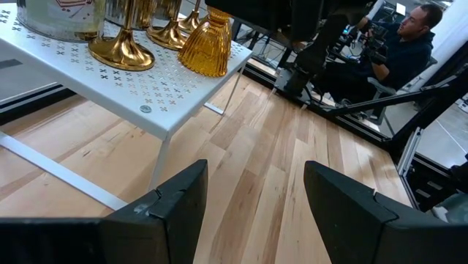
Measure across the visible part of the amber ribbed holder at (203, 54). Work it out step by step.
Real span ≈ 5.4 cm
Edge pixels: (191, 33), (229, 52)
Apparent span = √((229 - 191)² + (52 - 33)²) = 42 px
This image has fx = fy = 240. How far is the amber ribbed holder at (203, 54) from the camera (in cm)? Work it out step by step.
Depth = focal length · real span / apparent span = 240 · 5.4 / 42 = 30.9 cm
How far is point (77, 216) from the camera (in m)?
0.271
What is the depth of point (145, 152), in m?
0.380
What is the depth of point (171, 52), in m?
0.318
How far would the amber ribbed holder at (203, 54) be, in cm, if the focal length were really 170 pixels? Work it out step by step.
Depth = focal length · real span / apparent span = 170 · 5.4 / 42 = 21.9 cm
